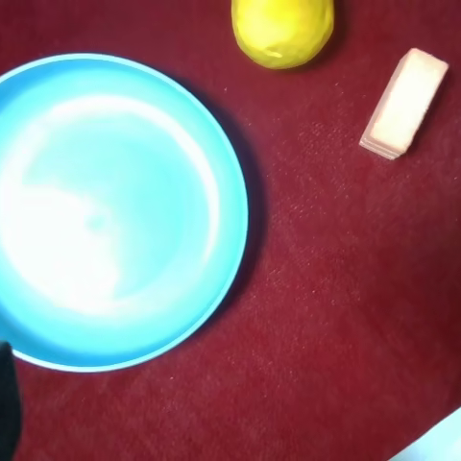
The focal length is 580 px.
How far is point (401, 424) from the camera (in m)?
0.415
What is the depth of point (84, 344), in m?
0.408
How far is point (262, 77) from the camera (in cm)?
41.5
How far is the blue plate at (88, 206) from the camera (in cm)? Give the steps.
Real size ≈ 20.8 cm
Opposite edges: (89, 54), (89, 372)
Apparent size = 372 − 54 = 318 px
Distance = focal length × real size ÷ apparent size = 580 × 20.8 ÷ 318 = 37.9 cm
